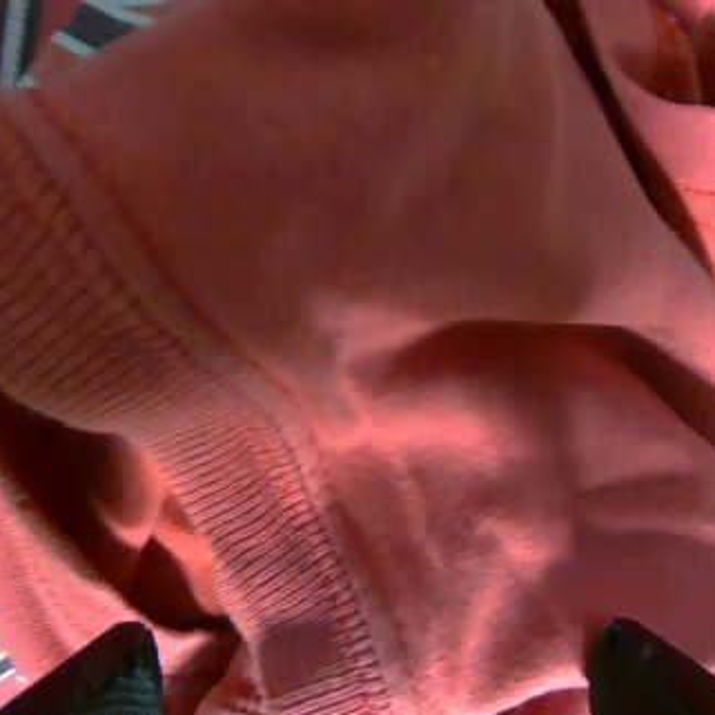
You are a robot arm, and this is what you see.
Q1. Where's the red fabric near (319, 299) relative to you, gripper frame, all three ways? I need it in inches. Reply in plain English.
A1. I'd say 0.2 inches to the left, 1.9 inches up and 0.0 inches forward.

